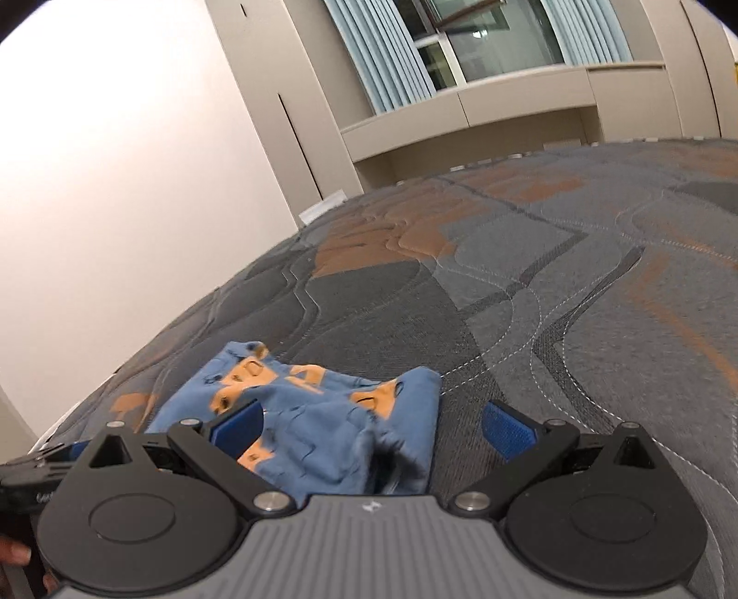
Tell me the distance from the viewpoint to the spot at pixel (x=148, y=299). 1.369 metres
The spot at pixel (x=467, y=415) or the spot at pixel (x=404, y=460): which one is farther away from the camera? the spot at pixel (x=467, y=415)
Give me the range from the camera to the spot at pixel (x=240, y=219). 1.822 metres
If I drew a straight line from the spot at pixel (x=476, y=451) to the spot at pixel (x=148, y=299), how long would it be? 1.648 metres
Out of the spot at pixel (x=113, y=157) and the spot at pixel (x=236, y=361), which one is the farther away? the spot at pixel (x=113, y=157)
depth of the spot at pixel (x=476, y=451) 0.172 metres
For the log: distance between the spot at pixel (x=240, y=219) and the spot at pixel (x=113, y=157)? 0.850 metres
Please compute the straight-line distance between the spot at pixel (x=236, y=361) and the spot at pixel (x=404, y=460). 0.182 metres
